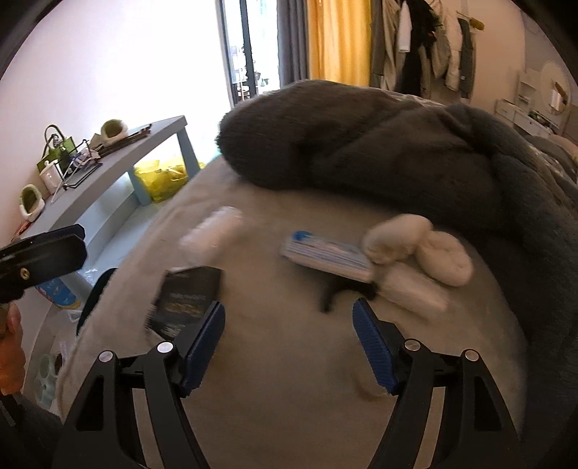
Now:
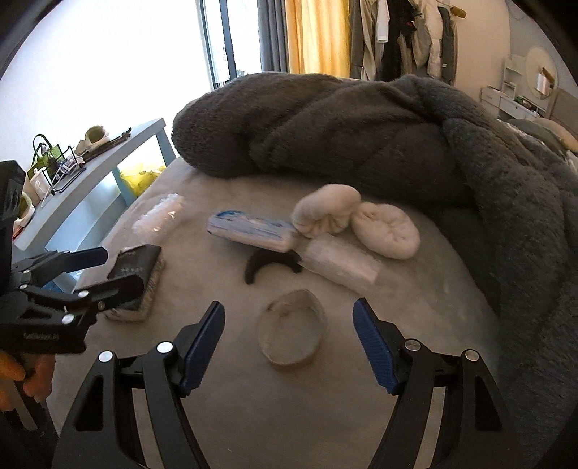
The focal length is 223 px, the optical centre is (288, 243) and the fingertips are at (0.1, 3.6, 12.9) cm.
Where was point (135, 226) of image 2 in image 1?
[184, 241]
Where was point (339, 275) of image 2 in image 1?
[415, 304]
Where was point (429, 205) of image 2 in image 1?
[472, 232]
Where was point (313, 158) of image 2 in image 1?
[380, 181]
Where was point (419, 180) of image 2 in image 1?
[471, 210]
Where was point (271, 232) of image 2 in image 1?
[356, 261]
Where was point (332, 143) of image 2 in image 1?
[402, 167]
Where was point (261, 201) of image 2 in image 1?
[321, 220]
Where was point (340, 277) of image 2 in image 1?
[415, 306]
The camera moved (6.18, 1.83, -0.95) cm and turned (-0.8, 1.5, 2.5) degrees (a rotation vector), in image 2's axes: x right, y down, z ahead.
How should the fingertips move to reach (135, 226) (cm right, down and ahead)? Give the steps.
Match in image 1: (184, 241)
Lens distortion: too large to triangulate
Estimated depth ≈ 19.7 cm
Right of the camera ≈ -16.5 cm
Down from the camera ≈ -1.9 cm
From the fingertips = (right, down, depth) - fingertips = (-16.5, -1.9, 19.7) - (0.1, 3.6, 12.9) = (-16.6, -5.5, 6.8) cm
Between the fingers? no
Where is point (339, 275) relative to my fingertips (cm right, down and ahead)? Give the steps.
Match in image 1: (415, 304)
Lens distortion: too large to triangulate
Estimated depth ≈ 17.0 cm
Right of the camera = (x - centre x) * depth / focal length = (339 - 288) * 17.0 / 223 = 3.9 cm
Down from the camera = (y - centre y) * depth / focal length = (275 - 243) * 17.0 / 223 = 2.4 cm
From the fingertips = (right, down, depth) - fingertips = (3.9, 2.4, 17.0) - (0.1, 3.6, 12.9) = (3.8, -1.2, 4.1) cm
Between the fingers? no
